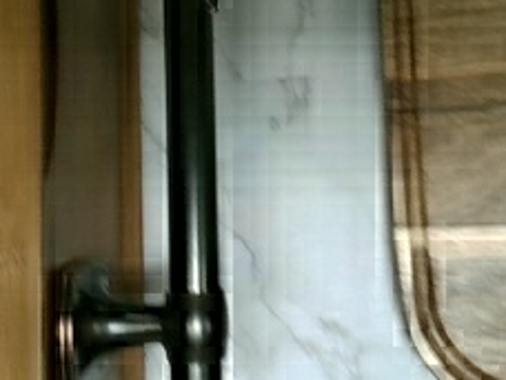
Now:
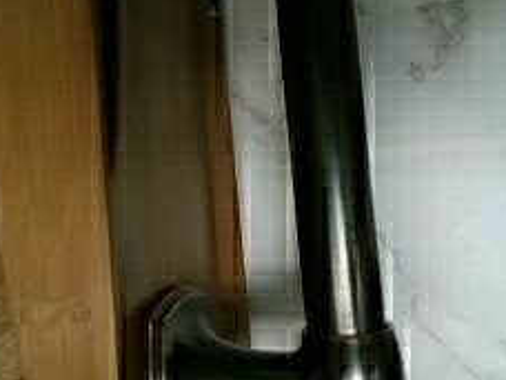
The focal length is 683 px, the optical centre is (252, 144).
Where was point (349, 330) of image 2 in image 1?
[195, 291]
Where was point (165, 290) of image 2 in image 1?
[79, 257]
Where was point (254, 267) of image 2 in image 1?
[147, 258]
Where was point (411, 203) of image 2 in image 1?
[264, 218]
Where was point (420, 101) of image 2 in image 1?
[275, 145]
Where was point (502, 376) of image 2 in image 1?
[317, 345]
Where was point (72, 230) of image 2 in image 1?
[18, 208]
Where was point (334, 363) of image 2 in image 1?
[182, 310]
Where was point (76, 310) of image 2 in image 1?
[17, 257]
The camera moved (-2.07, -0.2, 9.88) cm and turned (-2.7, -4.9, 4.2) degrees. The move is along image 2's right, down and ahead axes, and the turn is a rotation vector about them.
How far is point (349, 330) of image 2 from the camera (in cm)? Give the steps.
Match in image 1: (195, 291)
Lens distortion: small
Corrected for the turn = (195, 291) rotated by (2.7, 4.9, -4.2) degrees = (263, 259)
Disparity in x = 263 - 349 = -86 px
Pixels from centre = 263 - 252 = 11 px
Depth = (focal length * move right - pixels from centre * move ahead) / disparity = (683 * (-2.07) - 11 * 9.88) / (-86) = (-1413.81 - 108.68) / (-86) = -1522.49 / (-86) = 17.7 cm
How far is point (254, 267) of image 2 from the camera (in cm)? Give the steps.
Match in image 1: (147, 258)
Lens distortion: small
Corrected for the turn = (147, 258) rotated by (2.7, 4.9, -4.2) degrees = (214, 229)
Disparity in x = 214 - 254 = -40 px
Pixels from centre = 214 - 252 = -38 px
Depth = (focal length * move right - pixels from centre * move ahead) / disparity = (683 * (-2.07) - (-38) * 9.88) / (-40) = (-1413.81 - (-375.44)) / (-40) = -1038.37 / (-40) = 26.0 cm
